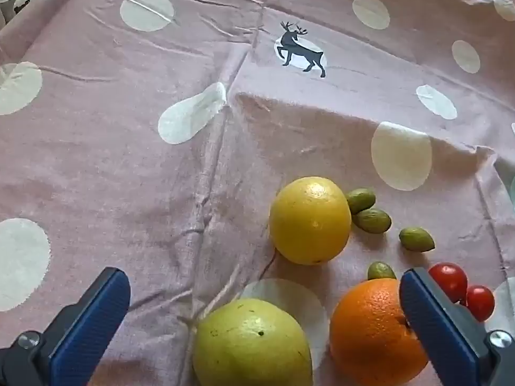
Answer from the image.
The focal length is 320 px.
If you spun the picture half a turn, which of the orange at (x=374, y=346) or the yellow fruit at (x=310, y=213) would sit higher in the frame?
The orange

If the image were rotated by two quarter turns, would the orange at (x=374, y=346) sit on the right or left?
Left

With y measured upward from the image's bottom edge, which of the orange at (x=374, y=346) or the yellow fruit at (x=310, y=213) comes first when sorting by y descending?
The yellow fruit

